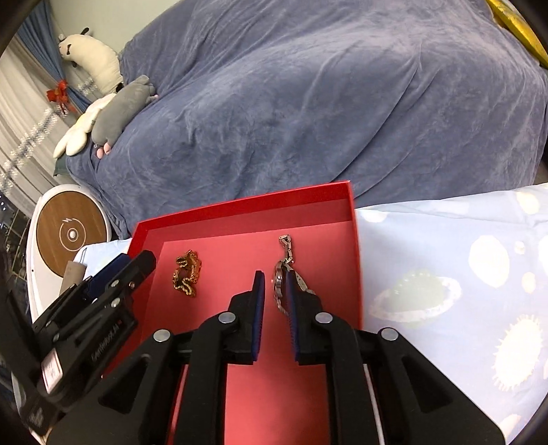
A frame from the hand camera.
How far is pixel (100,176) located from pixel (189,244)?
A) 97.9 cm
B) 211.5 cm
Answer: A
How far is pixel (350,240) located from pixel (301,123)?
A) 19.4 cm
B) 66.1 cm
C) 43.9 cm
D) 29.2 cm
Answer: C
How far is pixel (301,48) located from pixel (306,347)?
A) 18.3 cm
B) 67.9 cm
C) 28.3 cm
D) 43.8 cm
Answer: B
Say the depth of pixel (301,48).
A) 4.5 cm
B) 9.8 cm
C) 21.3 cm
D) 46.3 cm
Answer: D
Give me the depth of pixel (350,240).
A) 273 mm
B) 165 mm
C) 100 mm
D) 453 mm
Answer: B
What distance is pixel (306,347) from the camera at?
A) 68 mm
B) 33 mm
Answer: A
